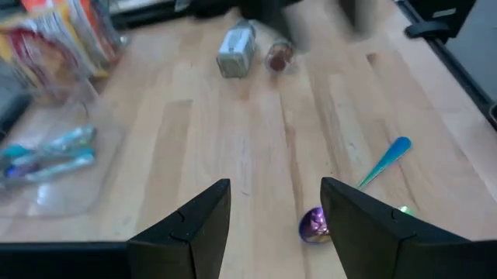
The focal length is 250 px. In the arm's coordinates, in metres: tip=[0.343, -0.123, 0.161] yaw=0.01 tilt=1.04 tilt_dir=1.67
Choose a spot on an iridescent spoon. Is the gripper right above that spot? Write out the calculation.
Iridescent spoon: at (313, 227)
Where the gripper would land: (287, 271)
Offset right in the picture: about 0.028 m
Offset up in the picture: about 0.034 m
Picture right, in the arm's axes = (cos(yaw), sin(yaw)) = (cos(0.01), sin(0.01)) = (1.000, 0.010)
Picture up, in the arm's axes = (-sin(yaw), cos(yaw)) = (-0.010, 1.000)
Move = offset right * picture right + offset up * picture up = 0.028 * (1.000, 0.010) + 0.034 * (-0.010, 1.000) = (0.028, 0.034) m
Goal = tip + move = (0.343, -0.123) + (0.028, 0.034) = (0.371, -0.089) m
Length of the move = sqrt(0.028^2 + 0.034^2) = 0.044 m
Lined up (within 0.02 m)? 0.044 >= 0.02, so no
